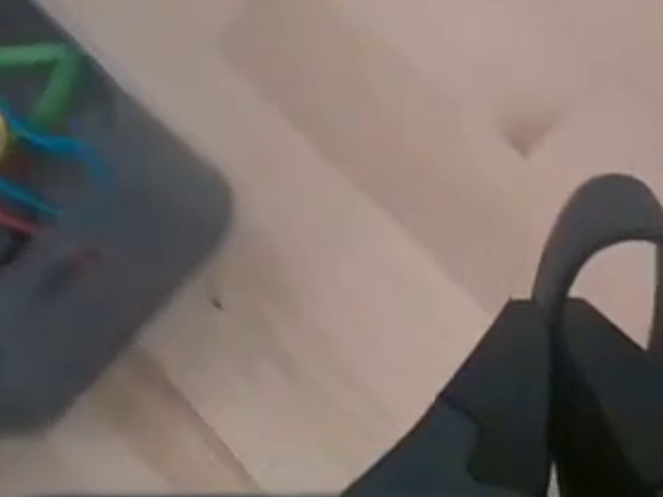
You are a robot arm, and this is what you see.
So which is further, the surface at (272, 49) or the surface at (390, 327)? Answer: The surface at (272, 49)
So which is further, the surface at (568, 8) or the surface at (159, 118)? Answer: The surface at (159, 118)
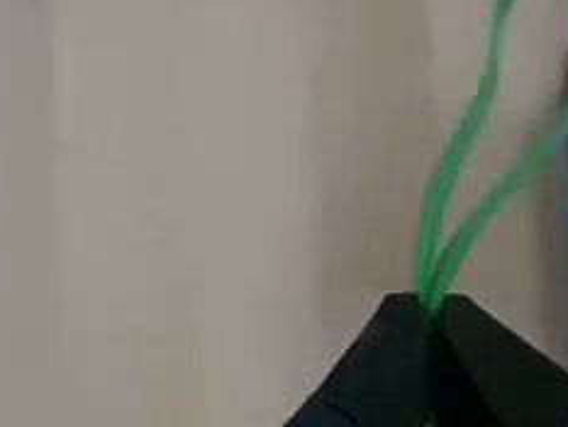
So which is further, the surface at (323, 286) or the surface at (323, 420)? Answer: The surface at (323, 286)
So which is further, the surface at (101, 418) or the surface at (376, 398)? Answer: The surface at (101, 418)
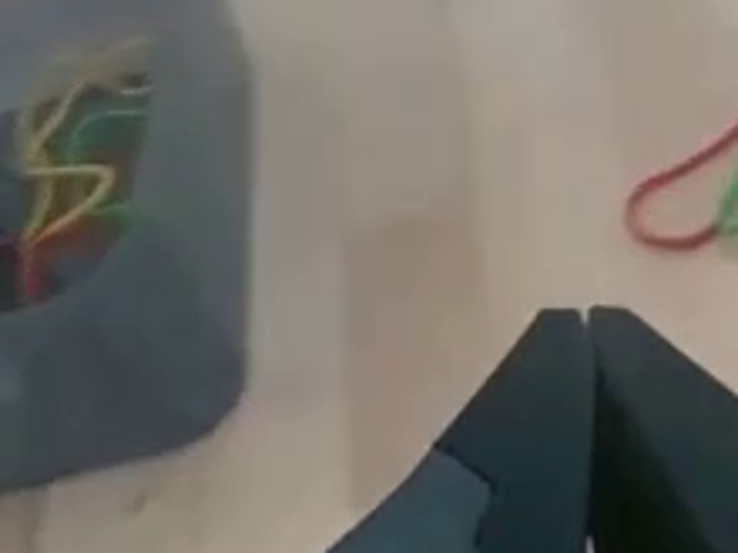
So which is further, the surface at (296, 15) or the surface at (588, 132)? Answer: The surface at (296, 15)
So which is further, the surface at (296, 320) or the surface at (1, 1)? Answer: The surface at (1, 1)
